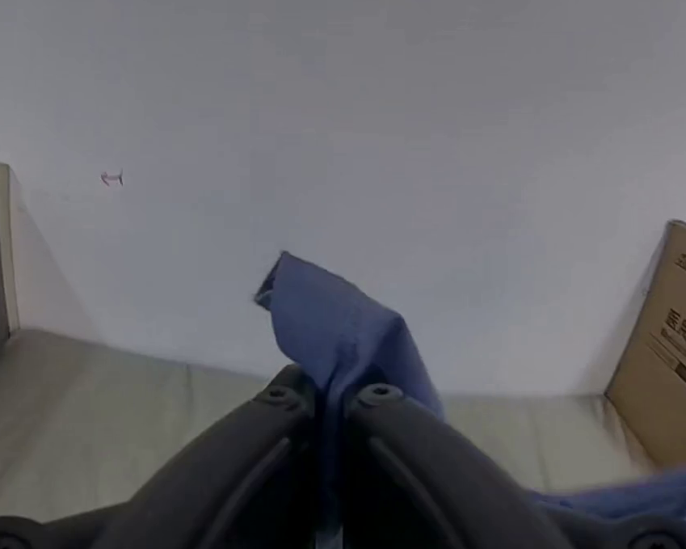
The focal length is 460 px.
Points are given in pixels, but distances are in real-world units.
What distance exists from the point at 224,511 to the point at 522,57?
0.91 m

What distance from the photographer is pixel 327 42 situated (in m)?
0.74

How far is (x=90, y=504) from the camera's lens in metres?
0.60

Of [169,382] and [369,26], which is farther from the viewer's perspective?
[169,382]

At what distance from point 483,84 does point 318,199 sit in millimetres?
385

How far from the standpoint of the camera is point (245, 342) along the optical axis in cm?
99.0

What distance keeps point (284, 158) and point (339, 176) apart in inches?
4.29

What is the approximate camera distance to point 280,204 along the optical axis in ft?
2.85

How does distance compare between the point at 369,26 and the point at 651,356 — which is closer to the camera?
the point at 369,26

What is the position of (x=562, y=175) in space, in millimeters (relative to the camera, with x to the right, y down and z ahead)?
(457, -189, 868)

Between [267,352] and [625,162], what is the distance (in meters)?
0.89

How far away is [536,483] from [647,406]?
1.291 ft

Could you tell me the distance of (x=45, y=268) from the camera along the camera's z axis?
907mm

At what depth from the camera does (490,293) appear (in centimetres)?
96.7

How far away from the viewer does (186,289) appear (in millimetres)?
934

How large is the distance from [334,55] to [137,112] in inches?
15.44

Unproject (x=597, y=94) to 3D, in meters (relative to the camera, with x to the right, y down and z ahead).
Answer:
(0.530, -0.346, 0.800)

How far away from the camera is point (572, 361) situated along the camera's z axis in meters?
1.07

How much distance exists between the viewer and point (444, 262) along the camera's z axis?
931 millimetres

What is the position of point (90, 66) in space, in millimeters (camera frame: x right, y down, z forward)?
(-493, -383, 737)

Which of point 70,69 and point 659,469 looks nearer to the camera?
point 70,69
